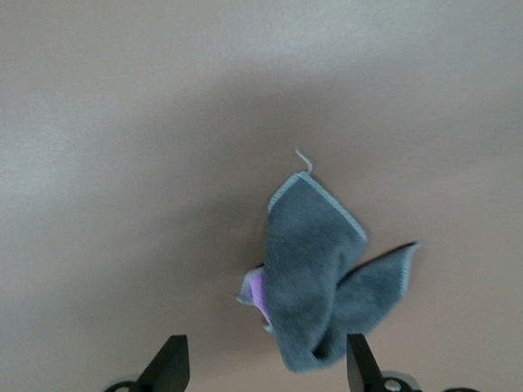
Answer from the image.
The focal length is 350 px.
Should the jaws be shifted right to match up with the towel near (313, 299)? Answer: Yes
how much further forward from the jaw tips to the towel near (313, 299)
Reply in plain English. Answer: For the fingertips to be even with the towel near (313, 299), the arm must advance 146 millimetres.
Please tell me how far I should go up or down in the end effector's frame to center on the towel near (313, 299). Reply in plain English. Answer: The TCP, moving up or down in the gripper's own frame to center on the towel near (313, 299), needs to go 31 millimetres down.
